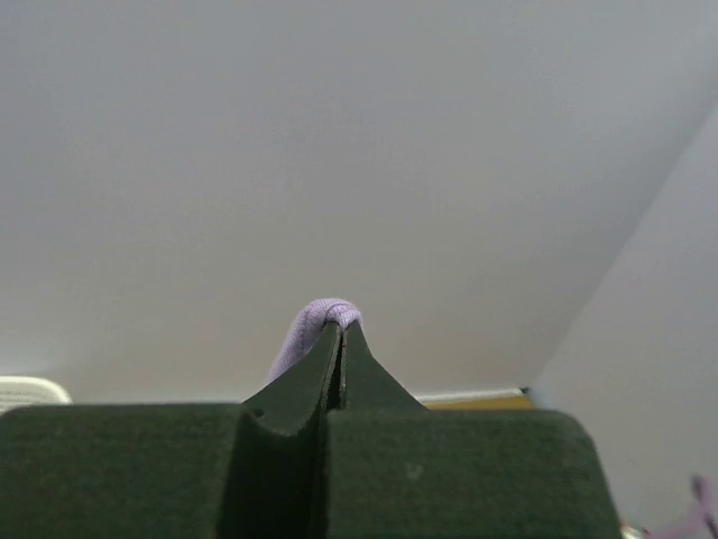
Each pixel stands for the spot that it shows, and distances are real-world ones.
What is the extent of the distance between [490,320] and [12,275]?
2.566 feet

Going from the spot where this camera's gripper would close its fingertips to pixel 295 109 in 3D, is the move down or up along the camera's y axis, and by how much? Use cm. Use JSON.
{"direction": "up", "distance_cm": 22.2}

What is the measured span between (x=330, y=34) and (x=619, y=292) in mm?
745

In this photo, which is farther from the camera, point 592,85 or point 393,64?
point 592,85

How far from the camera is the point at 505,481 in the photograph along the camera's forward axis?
0.03 m

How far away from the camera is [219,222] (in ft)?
1.93

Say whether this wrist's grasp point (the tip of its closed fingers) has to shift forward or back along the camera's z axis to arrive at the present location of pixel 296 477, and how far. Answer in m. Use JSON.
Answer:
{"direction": "back", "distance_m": 0.096}

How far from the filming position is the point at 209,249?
60.6 cm

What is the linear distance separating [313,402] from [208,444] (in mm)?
50

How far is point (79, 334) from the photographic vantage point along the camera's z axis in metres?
0.62

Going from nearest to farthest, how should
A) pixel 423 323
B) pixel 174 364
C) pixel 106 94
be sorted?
pixel 106 94
pixel 174 364
pixel 423 323

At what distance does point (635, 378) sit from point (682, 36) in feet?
1.95

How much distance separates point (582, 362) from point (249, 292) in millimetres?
732

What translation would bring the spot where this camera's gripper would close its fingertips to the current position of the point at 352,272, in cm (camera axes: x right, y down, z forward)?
(-0.8, -2.3, 55.9)

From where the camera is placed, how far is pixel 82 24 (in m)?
0.43

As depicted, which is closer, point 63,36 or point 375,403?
point 375,403

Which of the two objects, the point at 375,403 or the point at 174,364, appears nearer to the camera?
the point at 375,403

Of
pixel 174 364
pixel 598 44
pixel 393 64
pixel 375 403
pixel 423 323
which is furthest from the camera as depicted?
pixel 423 323

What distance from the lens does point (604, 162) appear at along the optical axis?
74.3 centimetres

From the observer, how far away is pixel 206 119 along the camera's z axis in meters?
0.51

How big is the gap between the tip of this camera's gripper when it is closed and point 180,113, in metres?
0.45

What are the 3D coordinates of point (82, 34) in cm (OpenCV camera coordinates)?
(-27.8, -23.9, 43.2)

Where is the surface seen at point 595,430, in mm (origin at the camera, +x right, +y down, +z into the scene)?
(492, 328, 918)

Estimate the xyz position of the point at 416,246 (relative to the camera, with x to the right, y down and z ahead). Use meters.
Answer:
(0.089, -0.046, 0.718)

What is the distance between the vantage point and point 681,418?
768 millimetres

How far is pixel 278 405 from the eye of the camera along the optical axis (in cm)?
7.8

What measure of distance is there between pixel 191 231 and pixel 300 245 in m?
0.15
